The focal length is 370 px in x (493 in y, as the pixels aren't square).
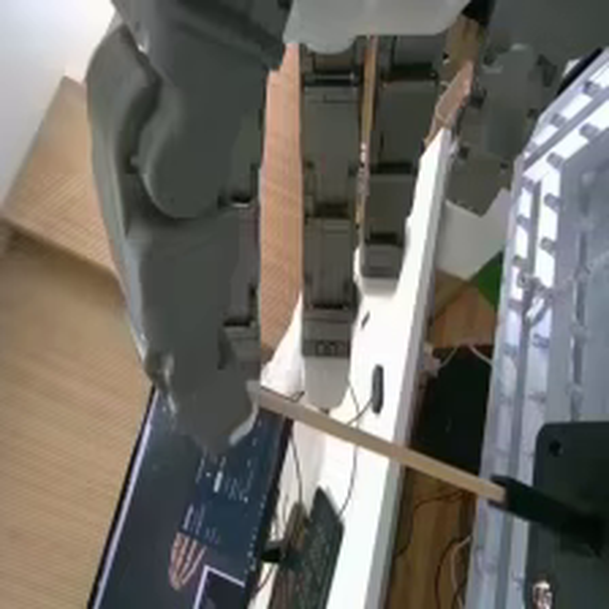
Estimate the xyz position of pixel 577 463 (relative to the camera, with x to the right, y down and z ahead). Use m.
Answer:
(0.125, 0.056, 0.171)

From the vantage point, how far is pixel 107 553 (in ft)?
2.617

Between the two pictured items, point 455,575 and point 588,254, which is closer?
point 588,254

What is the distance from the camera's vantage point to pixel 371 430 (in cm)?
61.0

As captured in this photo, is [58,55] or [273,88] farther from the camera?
[273,88]

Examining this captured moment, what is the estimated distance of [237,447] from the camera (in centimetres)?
83.5

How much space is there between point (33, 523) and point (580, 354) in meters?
2.874

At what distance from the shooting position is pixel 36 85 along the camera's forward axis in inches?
93.63

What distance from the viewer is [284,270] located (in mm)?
2590

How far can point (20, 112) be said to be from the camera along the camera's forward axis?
233.0 centimetres

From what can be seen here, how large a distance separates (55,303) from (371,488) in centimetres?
264.0

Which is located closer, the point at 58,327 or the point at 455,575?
the point at 455,575

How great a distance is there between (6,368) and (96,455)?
71.6 cm

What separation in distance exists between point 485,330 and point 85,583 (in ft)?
8.079

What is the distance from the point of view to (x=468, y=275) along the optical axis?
2.186ft

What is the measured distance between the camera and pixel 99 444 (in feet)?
7.762

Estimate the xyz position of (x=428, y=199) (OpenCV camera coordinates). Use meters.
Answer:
(0.207, -0.135, 0.643)
